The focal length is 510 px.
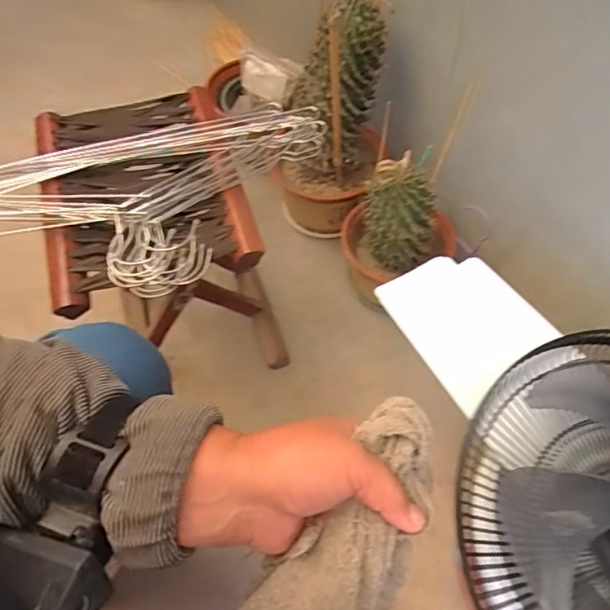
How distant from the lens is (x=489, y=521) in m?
0.44

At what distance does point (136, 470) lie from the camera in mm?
282

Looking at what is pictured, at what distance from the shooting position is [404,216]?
0.70 m

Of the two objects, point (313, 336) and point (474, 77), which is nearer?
point (474, 77)

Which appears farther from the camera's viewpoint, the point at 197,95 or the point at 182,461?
the point at 197,95

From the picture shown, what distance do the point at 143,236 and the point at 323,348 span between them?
42.7cm

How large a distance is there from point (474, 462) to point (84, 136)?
0.61 m

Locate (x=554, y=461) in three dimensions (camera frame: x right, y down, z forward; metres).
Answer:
(0.228, 0.142, 0.457)

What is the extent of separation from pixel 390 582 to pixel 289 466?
0.12m

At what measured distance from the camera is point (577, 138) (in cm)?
53.7

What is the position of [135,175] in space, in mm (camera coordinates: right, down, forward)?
(-207, -163, 642)

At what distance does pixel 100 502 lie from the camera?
0.28 meters

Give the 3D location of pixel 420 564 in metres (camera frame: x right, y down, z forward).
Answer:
(0.159, 0.345, 0.711)

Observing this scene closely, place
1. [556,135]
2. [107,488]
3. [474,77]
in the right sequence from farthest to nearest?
[474,77]
[556,135]
[107,488]

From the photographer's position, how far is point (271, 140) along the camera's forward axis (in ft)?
2.10

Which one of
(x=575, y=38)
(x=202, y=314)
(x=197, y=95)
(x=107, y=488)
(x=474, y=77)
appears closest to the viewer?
(x=107, y=488)

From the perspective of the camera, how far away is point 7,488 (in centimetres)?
29.2

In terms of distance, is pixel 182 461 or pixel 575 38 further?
pixel 575 38

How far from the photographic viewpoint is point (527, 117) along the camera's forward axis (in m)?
0.59

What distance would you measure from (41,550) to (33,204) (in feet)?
1.31

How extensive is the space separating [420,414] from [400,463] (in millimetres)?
37

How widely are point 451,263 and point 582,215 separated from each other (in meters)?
0.17

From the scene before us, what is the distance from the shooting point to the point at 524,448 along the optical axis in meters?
0.47
